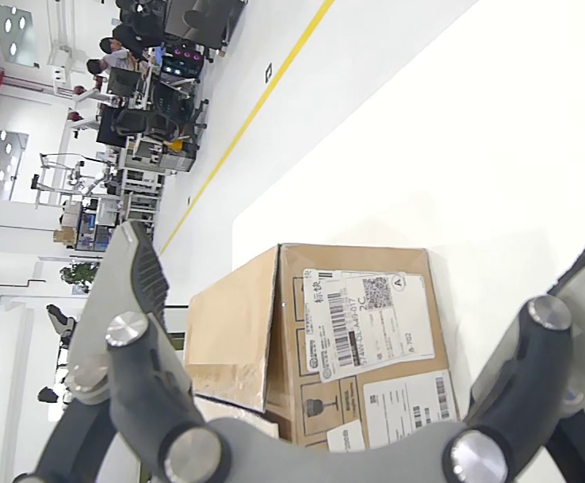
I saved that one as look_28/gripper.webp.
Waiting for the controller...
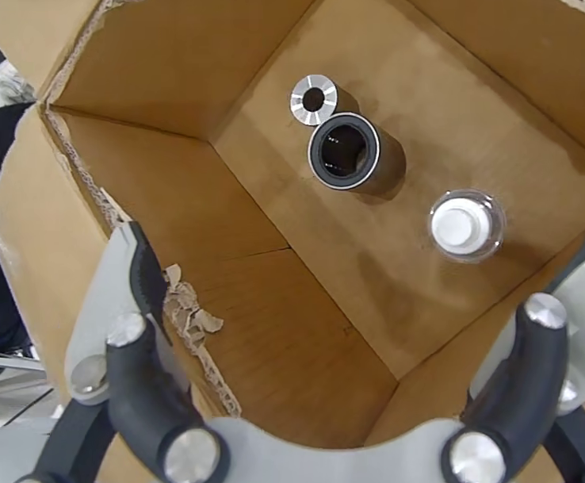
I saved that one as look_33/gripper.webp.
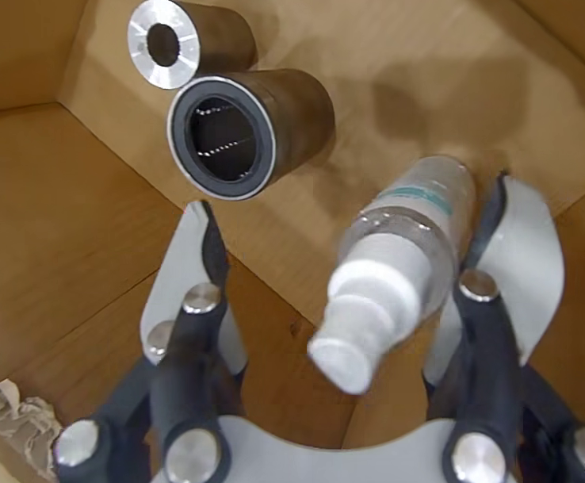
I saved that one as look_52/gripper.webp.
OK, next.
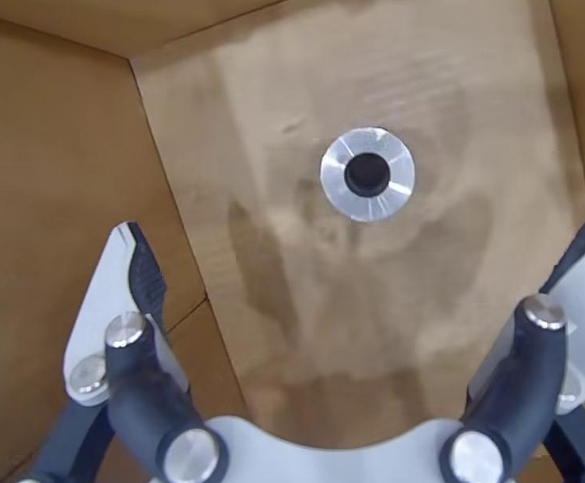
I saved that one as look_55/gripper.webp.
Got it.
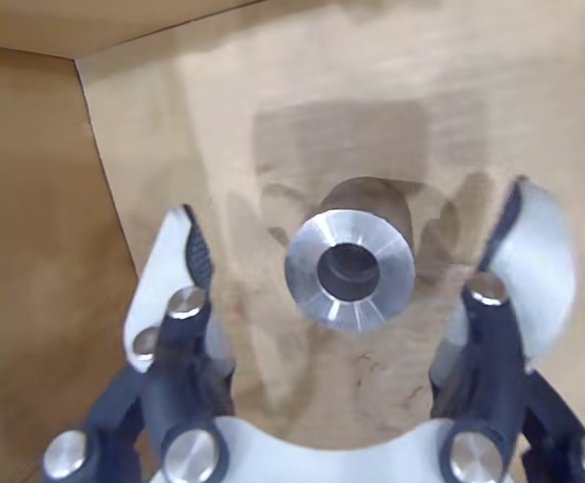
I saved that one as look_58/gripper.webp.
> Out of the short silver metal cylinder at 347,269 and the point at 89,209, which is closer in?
the short silver metal cylinder at 347,269
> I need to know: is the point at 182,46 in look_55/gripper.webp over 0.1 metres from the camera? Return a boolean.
true
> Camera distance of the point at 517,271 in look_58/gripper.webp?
about 0.08 metres
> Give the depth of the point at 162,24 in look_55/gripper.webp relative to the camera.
about 0.17 metres
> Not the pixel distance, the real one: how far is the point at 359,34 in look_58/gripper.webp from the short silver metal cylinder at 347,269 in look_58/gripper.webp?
about 0.09 metres
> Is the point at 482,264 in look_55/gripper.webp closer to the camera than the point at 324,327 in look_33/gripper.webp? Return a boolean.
true
